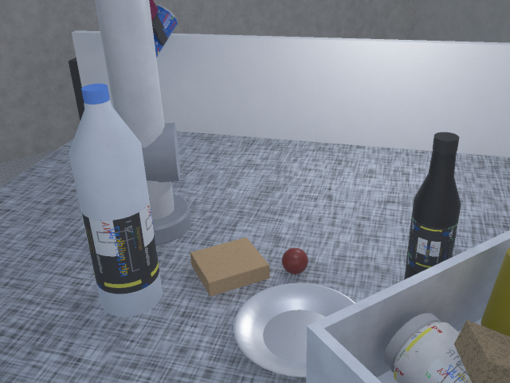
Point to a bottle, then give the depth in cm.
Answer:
(435, 209), 69.1 cm

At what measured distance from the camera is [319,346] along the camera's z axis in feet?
1.74

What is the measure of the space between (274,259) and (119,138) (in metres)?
0.33

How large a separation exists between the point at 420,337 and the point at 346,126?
28.84 inches

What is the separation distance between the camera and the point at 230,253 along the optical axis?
32.41 inches

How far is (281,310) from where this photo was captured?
2.410ft

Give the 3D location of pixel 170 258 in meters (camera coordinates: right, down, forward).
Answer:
(-0.136, 0.106, 0.862)

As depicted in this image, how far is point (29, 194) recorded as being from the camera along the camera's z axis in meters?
1.07

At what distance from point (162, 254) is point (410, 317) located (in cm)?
41.7

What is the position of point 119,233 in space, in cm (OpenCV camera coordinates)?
(-17.1, 5.3, 67.9)

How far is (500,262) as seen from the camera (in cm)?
67.9

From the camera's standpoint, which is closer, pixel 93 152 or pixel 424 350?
pixel 424 350

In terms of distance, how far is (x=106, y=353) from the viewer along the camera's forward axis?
68.3cm

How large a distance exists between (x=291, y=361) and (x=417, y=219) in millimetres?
248

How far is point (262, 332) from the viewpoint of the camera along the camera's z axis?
700 millimetres

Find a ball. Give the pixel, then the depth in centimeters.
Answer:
(295,261), 79.0 centimeters

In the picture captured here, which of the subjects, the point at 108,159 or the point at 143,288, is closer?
the point at 108,159

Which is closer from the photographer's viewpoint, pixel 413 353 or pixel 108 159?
pixel 413 353

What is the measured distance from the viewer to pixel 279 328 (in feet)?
2.32
